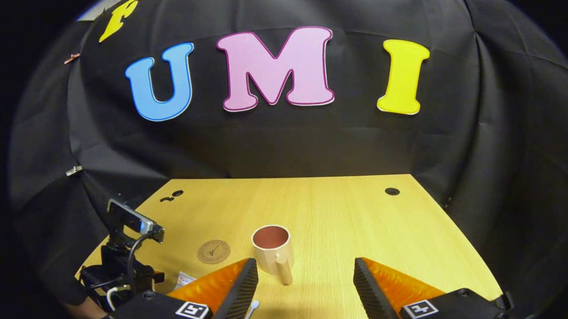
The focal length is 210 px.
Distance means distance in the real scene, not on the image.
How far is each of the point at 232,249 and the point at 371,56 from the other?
2.374 feet

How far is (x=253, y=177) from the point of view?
30.16 inches

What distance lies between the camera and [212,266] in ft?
1.238

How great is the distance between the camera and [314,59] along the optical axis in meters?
0.529

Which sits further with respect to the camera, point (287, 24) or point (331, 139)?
point (331, 139)

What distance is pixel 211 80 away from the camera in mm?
575

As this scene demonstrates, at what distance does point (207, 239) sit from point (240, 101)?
468 mm

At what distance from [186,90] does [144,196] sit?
0.610 metres

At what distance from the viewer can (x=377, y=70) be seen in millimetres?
523

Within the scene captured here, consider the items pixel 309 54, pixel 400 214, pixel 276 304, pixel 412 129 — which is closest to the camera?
pixel 276 304

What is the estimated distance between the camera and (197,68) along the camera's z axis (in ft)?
1.818

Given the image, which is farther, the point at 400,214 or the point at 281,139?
the point at 281,139

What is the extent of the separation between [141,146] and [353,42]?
0.907 metres

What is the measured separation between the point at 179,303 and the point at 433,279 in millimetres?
428

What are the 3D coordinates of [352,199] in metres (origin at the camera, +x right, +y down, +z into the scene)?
(0.209, 0.137, 0.580)

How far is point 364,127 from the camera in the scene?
61.9 cm

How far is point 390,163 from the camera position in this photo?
67.2 centimetres

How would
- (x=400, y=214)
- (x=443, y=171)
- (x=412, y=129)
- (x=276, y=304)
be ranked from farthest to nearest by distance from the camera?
(x=443, y=171), (x=412, y=129), (x=400, y=214), (x=276, y=304)

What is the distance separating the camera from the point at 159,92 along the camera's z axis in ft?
1.943

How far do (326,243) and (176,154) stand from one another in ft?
2.228

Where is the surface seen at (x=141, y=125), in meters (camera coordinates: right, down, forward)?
(-0.591, -0.171, 0.668)

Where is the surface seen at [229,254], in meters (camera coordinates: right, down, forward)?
(-0.134, 0.249, 0.413)
